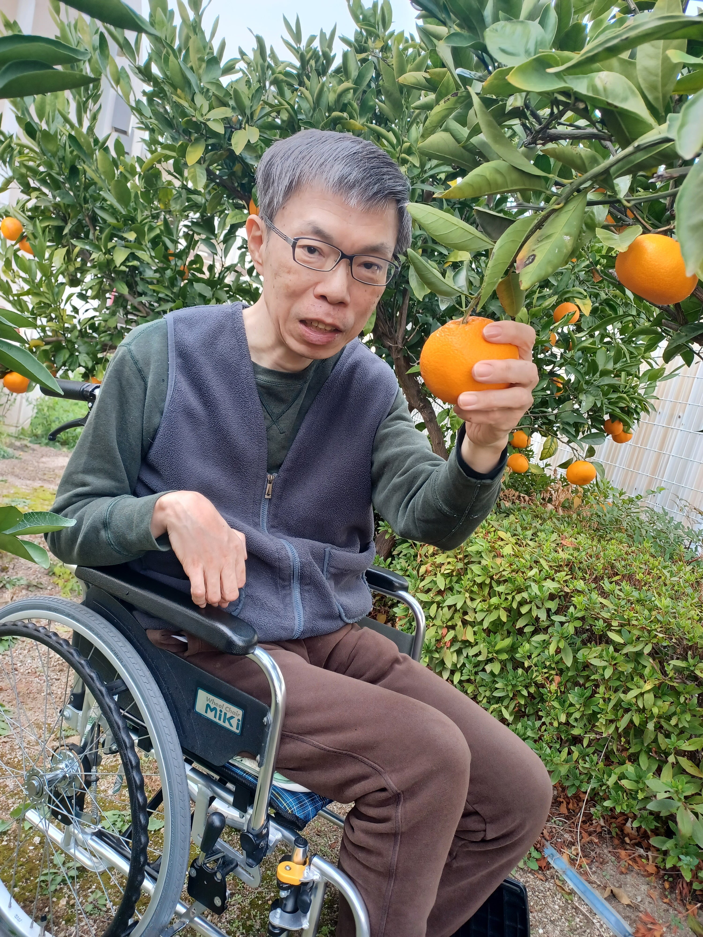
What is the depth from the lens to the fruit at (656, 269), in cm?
63.0
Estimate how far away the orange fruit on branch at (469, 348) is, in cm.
53.5
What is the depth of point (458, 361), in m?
0.502
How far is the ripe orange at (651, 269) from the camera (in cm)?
63.0
